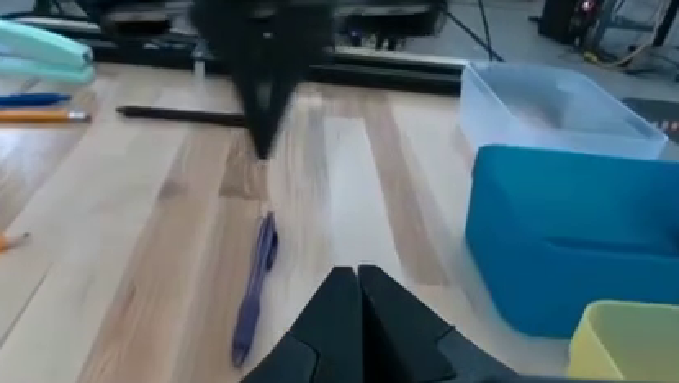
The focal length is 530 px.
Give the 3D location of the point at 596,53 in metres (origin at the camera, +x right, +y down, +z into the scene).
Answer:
(1.905, -1.031, 4.187)

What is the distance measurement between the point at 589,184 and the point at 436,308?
17.6 cm

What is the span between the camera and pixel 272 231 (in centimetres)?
37.5

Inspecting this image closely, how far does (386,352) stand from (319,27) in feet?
0.744

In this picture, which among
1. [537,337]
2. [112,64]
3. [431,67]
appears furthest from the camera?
[431,67]

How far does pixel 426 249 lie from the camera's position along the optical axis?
1.280 ft

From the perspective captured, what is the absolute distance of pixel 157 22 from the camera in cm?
29.3

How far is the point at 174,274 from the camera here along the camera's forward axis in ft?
1.061

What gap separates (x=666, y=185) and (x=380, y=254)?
23.5 cm

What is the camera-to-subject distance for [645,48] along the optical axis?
4301 millimetres

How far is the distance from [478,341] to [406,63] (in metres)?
0.478

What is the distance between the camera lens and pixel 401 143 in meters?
0.548

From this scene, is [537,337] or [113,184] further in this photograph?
[113,184]

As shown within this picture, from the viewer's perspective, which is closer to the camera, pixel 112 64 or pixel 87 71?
pixel 87 71

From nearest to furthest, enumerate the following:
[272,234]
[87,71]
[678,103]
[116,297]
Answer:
[116,297] < [272,234] < [87,71] < [678,103]

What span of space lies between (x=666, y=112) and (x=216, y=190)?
3757mm

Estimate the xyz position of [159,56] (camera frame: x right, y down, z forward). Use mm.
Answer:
(-222, -165, 640)

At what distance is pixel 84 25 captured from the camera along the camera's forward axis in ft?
2.181

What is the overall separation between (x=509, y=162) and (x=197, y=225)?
0.232m

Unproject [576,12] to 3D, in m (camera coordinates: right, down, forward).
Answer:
(1.802, -1.370, 4.286)

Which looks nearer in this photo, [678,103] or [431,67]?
[431,67]

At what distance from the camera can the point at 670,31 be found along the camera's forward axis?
4549 mm

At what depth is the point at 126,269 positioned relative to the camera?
1.048 feet
